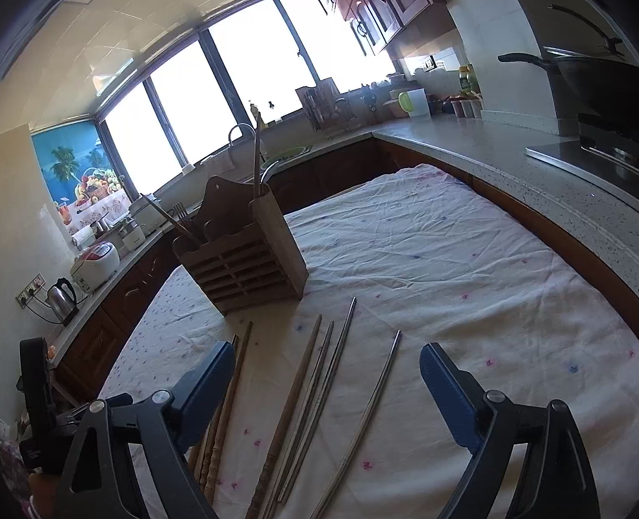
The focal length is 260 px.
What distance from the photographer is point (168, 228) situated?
147.4 cm

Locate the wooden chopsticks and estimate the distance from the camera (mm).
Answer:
(292, 404), 201 mm

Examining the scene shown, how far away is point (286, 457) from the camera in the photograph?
157 millimetres

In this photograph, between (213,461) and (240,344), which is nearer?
(213,461)

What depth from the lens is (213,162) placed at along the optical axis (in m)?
1.78

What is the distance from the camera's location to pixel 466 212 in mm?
339

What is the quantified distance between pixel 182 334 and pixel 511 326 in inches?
17.82

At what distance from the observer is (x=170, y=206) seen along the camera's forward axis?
1.97m

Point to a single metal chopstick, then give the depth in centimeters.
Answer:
[371, 408], 17.2 centimeters

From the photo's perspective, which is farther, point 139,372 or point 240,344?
point 139,372

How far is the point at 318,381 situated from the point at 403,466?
110 millimetres

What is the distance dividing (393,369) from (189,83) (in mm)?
2453

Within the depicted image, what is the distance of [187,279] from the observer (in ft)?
1.93

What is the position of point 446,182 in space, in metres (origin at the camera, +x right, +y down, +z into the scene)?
(0.255, -0.159, 0.457)

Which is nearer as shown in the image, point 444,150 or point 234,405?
point 234,405

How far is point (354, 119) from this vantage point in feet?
4.97

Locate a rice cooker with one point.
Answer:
[97, 263]

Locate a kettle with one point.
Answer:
(63, 300)

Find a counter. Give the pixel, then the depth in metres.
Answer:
[508,155], 0.338 metres

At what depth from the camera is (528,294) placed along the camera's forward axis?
7.12 inches

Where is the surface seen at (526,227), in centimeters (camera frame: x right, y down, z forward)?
(28.8, -5.0, 27.1)

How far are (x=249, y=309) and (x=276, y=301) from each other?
4.5 centimetres
